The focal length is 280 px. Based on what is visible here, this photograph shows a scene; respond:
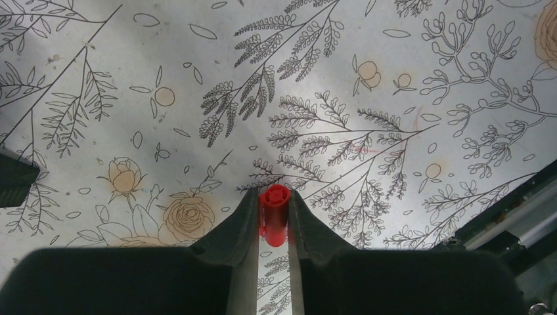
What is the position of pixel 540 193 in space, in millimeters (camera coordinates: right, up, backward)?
(168, -21, -179)

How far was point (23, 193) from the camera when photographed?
123 millimetres

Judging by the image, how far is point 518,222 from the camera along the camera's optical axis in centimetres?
18.1

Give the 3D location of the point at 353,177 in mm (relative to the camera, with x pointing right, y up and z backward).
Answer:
(40, -9, -155)

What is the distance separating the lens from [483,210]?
17.1cm

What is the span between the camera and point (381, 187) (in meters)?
0.16

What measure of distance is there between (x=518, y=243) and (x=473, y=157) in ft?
0.24

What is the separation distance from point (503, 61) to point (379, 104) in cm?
6.8

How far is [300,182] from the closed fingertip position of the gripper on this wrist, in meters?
0.01

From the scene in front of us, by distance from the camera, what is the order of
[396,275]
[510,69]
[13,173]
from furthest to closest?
[510,69], [13,173], [396,275]

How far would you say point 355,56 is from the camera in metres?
0.14

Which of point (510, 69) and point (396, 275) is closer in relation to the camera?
point (396, 275)

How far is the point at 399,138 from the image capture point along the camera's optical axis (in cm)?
15.1

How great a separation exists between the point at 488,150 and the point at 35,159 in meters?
0.24

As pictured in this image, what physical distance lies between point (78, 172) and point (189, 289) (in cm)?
13.5

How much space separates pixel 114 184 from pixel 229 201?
5.9 centimetres

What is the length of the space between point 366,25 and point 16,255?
8.47 inches

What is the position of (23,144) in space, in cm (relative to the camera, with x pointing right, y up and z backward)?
(-12.2, 0.8, -13.3)

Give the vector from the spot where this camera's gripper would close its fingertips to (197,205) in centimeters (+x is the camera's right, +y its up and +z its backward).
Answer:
(-4.2, -0.5, -0.2)

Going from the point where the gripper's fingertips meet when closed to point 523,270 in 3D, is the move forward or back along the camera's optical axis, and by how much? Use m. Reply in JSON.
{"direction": "forward", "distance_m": 0.028}

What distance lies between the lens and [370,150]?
0.15m

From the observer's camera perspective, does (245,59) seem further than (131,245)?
No

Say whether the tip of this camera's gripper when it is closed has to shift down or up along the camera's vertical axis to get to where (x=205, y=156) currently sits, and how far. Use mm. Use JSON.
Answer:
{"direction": "up", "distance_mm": 21}

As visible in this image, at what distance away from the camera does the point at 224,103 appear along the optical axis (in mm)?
136

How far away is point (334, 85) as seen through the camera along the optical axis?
0.14 meters

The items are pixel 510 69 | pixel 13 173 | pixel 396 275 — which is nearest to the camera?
pixel 396 275
